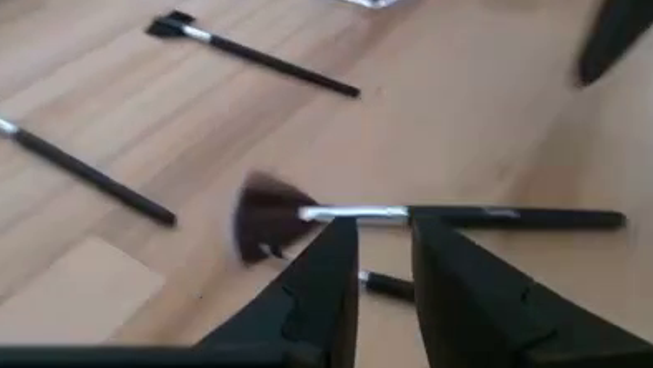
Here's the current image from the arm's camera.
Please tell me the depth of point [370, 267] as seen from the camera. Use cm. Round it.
20
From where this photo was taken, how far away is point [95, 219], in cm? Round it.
22
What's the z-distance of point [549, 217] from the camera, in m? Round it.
0.20
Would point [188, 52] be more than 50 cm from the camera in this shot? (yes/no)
No.
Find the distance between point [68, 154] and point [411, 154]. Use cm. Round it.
15
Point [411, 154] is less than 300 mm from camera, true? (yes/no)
Yes.
